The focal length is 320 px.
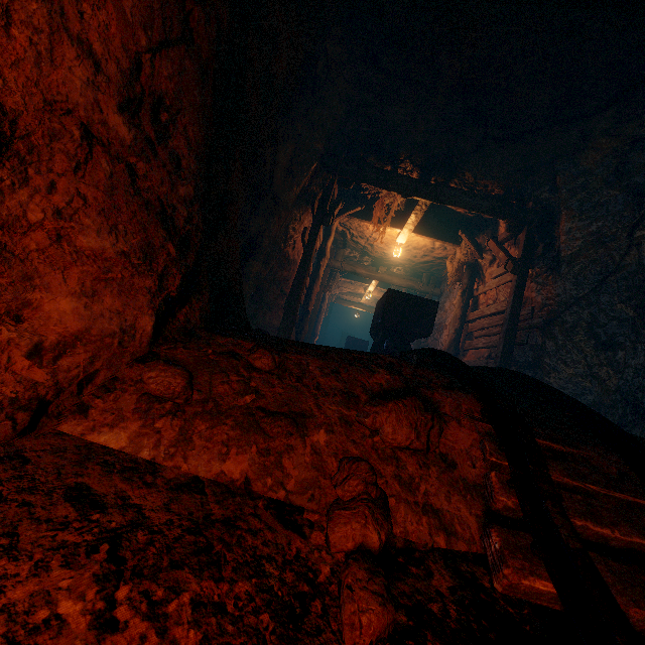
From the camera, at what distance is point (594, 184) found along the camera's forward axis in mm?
5289

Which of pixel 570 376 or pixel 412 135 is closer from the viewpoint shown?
pixel 570 376

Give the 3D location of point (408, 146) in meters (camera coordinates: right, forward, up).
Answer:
(1.69, 6.34, 3.46)

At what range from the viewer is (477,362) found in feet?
24.8

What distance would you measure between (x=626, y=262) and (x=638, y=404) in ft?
6.87

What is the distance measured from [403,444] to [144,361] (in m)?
1.32

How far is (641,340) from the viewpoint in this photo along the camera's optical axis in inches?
167

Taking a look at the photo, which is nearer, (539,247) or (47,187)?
(47,187)

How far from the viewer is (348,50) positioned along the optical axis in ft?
15.9

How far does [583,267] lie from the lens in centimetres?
538

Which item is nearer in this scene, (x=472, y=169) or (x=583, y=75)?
(x=583, y=75)

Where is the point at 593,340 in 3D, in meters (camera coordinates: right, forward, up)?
(4.31, 5.14, -0.28)

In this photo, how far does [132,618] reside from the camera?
867 mm

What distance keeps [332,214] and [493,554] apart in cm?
637

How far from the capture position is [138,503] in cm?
117

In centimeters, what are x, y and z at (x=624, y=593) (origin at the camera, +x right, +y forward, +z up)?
(106, 113, -95)

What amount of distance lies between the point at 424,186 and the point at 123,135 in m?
5.88

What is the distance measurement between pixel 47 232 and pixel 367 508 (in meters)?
1.68

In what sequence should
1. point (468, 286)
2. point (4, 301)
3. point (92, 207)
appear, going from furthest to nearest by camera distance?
point (468, 286), point (92, 207), point (4, 301)

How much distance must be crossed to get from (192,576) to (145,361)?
3.22ft

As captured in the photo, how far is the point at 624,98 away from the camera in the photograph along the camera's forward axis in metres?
4.44

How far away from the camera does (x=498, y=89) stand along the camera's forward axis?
4.68 metres

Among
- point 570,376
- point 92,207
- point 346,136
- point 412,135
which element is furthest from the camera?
point 346,136
